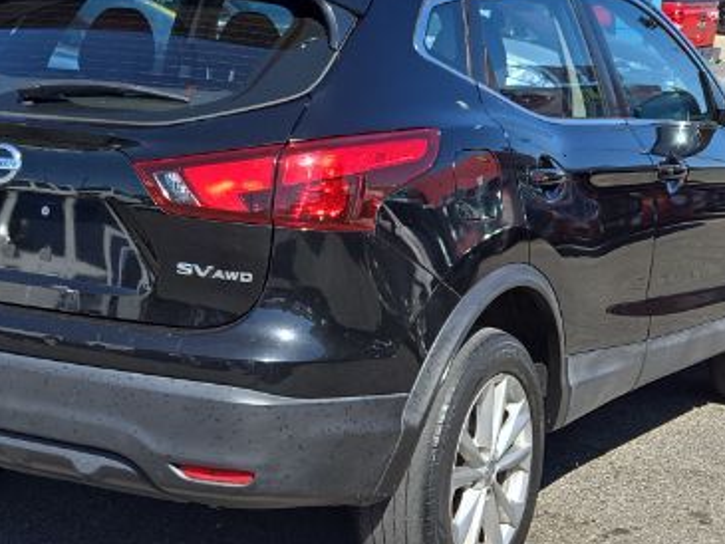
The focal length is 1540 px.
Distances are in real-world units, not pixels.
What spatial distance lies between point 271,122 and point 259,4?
43 centimetres

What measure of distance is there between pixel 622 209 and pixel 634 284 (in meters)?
0.26

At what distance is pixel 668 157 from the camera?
4832 mm

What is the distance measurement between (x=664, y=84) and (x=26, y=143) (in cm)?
242

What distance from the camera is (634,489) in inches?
194

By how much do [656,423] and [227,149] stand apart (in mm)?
2798

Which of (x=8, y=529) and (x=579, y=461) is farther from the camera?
(x=579, y=461)

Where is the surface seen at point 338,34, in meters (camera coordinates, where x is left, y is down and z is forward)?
(0.06, -0.57, 3.67)

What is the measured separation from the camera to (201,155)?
3.42 m

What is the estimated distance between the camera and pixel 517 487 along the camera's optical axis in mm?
4078

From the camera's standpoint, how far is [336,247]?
343 cm

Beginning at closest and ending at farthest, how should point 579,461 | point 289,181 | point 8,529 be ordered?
1. point 289,181
2. point 8,529
3. point 579,461

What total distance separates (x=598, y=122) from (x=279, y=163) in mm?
1445

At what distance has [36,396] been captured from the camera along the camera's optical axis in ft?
11.4

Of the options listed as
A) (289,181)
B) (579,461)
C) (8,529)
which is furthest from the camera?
(579,461)

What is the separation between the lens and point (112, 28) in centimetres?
384

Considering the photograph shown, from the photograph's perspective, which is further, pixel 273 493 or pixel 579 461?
pixel 579 461

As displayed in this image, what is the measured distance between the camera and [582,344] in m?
4.39

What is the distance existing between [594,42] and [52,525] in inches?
85.7

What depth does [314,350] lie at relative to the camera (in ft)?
11.2

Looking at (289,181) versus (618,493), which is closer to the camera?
(289,181)

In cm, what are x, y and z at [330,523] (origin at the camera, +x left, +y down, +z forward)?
(9, 73, 453)

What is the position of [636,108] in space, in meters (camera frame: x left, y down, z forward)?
(-0.86, -0.51, 4.85)
